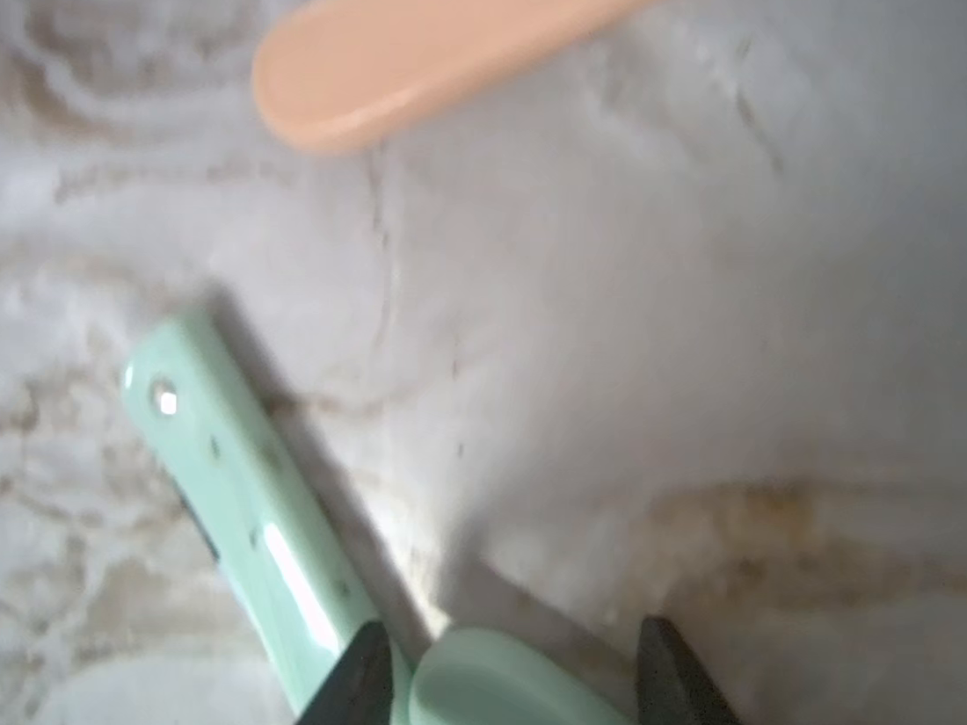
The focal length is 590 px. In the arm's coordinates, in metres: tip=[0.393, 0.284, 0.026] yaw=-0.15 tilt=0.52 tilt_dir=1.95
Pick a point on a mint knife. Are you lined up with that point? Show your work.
Mint knife: at (509, 721)
Where the gripper would land: (531, 632)
Error right in the image ≈ -0.001 m
Error up in the image ≈ -0.010 m
Image right, in the arm's axes = (cos(yaw), sin(yaw)) = (cos(-0.15), sin(-0.15)) = (0.989, -0.149)
Image up, in the arm's axes = (-sin(yaw), cos(yaw)) = (0.149, 0.989)
Move = error right × image right + error up × image up = -0.001 × (0.989, -0.149) + (-0.010) × (0.149, 0.989) = (-0.002, -0.010) m
Goal = tip + move = (0.393, 0.284) + (-0.002, -0.010) = (0.391, 0.274) m
Distance to move = √((-0.002)² + (-0.010)²) = 0.010 m
Lined up (within 0.02 m)? 0.010 < 0.02, so yes
